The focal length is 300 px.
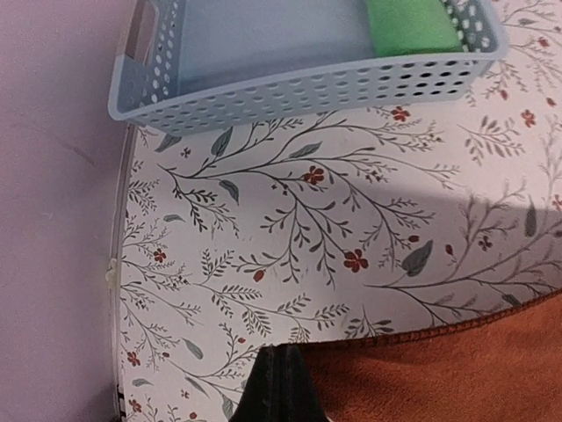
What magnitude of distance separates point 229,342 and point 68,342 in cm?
20.5

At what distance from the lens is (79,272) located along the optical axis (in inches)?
11.41

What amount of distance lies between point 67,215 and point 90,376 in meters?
0.206

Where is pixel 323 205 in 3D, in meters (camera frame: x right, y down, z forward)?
(0.036, -0.001, 0.237)

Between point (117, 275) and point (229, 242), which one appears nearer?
point (229, 242)

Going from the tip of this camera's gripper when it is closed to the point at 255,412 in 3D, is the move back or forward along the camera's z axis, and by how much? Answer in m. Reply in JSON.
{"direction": "back", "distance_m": 0.036}

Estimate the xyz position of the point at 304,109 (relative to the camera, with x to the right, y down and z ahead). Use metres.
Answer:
(0.021, -0.078, 0.231)

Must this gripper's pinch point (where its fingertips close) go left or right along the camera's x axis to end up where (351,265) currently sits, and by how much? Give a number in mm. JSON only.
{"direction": "right", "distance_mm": 57}

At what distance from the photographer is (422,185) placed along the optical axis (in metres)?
0.218

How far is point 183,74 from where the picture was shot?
0.282 metres

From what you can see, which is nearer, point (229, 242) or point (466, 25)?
point (466, 25)

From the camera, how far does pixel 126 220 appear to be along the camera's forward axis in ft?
0.937

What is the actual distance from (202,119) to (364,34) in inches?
6.64

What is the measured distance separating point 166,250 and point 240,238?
77 millimetres

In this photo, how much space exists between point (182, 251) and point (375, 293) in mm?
172

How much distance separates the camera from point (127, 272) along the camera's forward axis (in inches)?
10.96

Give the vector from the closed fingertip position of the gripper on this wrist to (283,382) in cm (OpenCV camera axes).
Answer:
(0.1, -0.4, -2.2)

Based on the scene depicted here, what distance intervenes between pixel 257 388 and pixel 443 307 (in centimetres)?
19.4

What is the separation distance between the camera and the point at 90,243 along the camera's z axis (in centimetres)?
30.8

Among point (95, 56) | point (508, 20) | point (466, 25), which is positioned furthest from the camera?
point (95, 56)

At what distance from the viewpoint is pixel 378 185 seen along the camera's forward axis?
0.745ft

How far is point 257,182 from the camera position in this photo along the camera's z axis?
0.253 m

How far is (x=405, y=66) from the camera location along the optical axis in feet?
0.540

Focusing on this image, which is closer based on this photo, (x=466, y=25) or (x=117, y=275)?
(x=466, y=25)

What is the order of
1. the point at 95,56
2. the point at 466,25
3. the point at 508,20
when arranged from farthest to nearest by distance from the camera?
1. the point at 95,56
2. the point at 508,20
3. the point at 466,25

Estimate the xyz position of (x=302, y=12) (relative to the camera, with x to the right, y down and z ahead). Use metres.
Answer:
(0.025, -0.197, 0.260)

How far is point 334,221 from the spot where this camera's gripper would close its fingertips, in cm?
15.1
